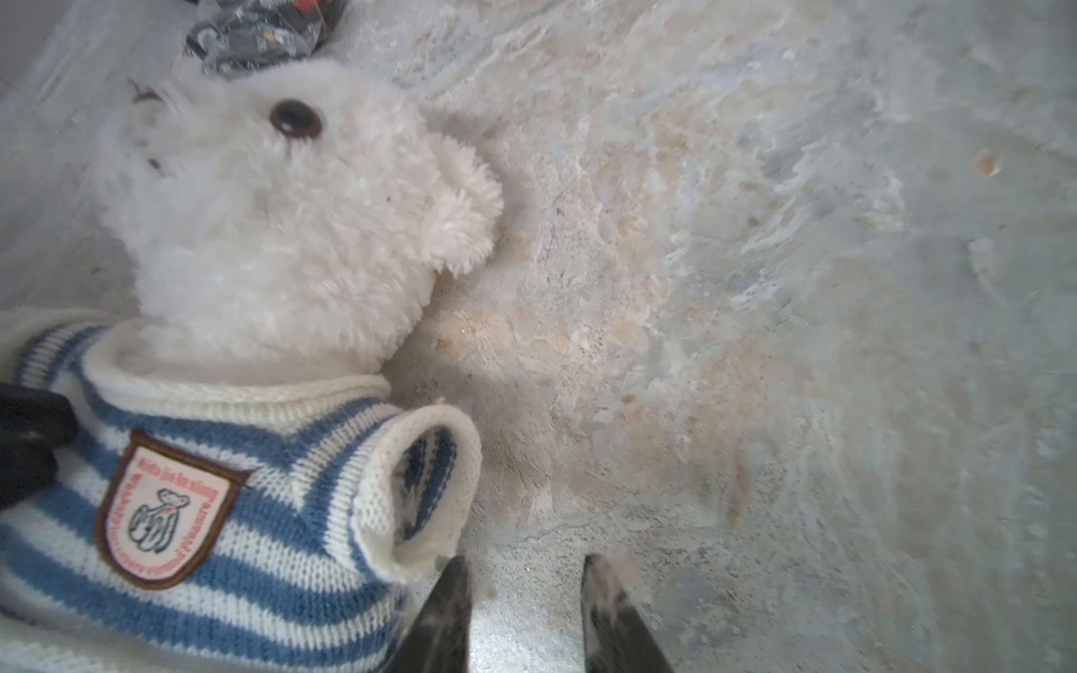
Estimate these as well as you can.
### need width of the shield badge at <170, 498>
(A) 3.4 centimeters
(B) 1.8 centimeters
A

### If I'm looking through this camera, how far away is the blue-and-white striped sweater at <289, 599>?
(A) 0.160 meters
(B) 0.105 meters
B

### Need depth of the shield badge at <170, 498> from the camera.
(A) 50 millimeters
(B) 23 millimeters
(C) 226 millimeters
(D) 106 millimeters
D

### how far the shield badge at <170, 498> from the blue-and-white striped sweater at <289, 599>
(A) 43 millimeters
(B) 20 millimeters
A

